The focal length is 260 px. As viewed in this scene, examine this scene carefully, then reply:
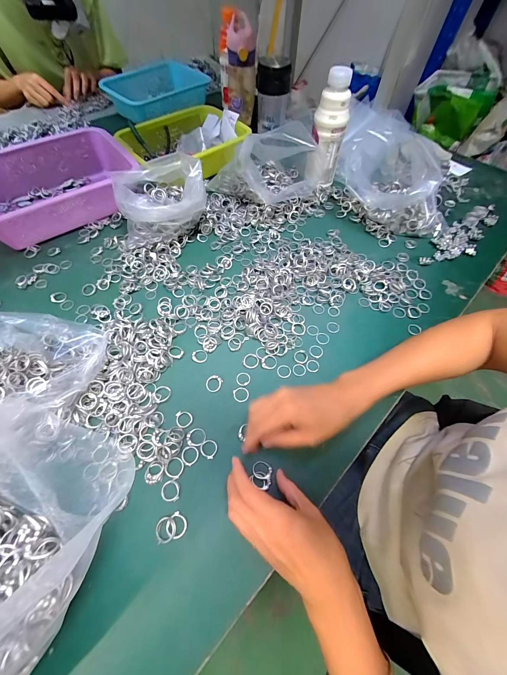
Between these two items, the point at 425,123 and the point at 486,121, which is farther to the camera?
the point at 425,123

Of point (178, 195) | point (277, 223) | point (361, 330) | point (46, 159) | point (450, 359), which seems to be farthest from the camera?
point (46, 159)

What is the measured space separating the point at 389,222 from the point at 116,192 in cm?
50.6

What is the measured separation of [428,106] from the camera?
4.361 ft

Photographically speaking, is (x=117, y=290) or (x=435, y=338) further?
(x=117, y=290)

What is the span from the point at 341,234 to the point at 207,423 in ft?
1.446

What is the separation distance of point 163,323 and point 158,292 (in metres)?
0.071

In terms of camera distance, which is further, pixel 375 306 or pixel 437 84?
pixel 437 84

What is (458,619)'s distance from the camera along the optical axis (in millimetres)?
178

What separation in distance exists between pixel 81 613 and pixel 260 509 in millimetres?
199

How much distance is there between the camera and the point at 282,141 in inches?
19.72

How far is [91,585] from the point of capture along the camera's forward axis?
260 millimetres

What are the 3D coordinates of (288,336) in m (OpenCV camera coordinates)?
(0.054, -0.001, 0.407)

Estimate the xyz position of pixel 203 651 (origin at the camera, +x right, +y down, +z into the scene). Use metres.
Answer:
(-0.045, 0.282, 0.237)

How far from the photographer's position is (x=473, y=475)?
0.733 feet

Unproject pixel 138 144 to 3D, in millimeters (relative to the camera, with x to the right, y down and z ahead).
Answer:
(-261, -436, 597)

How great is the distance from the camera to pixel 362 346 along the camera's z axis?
0.403m

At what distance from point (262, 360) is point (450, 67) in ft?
5.754

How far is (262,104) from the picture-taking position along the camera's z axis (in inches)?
23.10

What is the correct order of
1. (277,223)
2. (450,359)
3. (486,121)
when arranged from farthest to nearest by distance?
(486,121)
(277,223)
(450,359)

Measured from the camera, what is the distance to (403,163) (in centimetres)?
66.7

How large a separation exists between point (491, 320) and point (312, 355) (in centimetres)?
21.2

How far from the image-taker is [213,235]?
525 millimetres
